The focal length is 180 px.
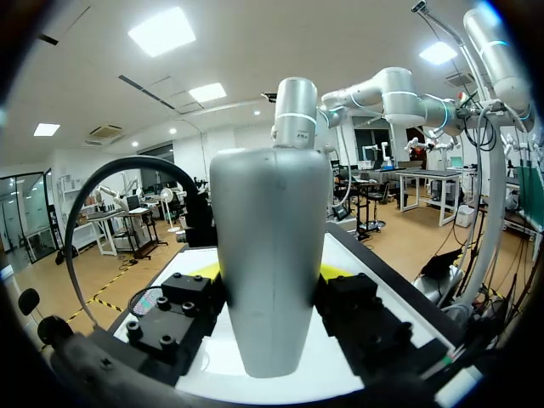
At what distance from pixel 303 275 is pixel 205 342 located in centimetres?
28.2

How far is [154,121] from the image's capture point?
3251mm

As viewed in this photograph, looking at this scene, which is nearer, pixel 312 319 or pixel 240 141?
pixel 312 319

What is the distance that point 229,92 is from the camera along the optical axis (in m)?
2.98

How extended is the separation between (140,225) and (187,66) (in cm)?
275.4

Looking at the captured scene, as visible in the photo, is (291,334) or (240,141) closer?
(291,334)

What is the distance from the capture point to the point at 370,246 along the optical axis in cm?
189.5

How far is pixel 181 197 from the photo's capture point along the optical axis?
4670 millimetres

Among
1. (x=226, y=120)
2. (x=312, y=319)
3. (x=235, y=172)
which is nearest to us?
(x=235, y=172)

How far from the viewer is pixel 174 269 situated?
48.7 cm

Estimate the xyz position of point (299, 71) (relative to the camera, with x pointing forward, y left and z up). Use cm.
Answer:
(249.8, -48.0, 217.8)

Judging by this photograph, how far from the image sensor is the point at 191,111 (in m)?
3.44

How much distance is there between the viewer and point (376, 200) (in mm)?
2346

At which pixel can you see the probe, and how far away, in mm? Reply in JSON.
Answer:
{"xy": [270, 256], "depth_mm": 75}

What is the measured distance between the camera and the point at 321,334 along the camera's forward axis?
0.22m

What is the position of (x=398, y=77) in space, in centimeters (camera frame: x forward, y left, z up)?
(32.7, -36.2, 34.7)

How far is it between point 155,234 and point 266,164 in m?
3.54

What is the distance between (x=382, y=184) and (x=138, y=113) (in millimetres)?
4517
